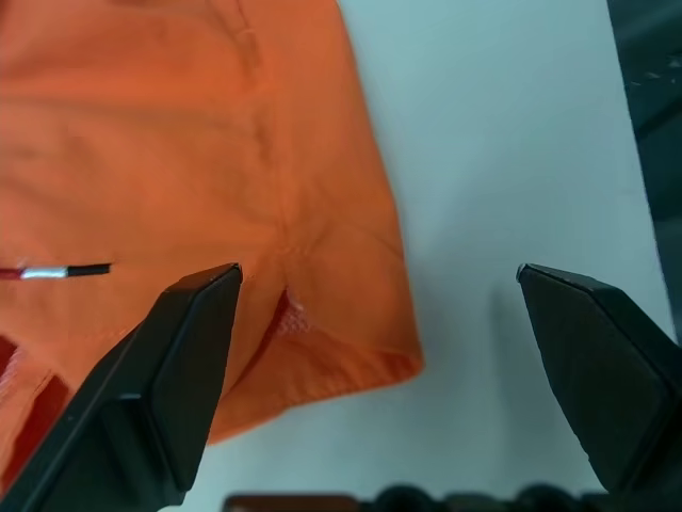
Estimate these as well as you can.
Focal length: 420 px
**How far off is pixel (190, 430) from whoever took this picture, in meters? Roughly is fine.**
0.07 meters

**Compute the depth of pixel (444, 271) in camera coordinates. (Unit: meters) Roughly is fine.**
0.12 meters

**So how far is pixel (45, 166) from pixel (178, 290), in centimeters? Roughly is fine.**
9 centimeters

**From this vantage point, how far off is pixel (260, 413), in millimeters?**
117 millimeters

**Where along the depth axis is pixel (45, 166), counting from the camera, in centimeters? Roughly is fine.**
13 centimeters

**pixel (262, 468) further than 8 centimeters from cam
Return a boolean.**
True

